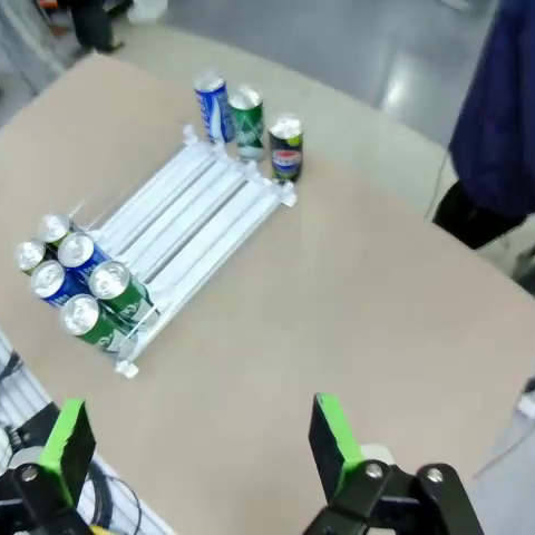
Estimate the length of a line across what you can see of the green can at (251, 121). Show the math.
True size ≈ 4.4 cm
Endpoints: (235, 125), (263, 120)
Size in pixels = sqrt((263 - 235)^2 + (125 - 120)^2) = 28 px
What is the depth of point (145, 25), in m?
2.44
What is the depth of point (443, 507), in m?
0.07
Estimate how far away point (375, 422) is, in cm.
48.3
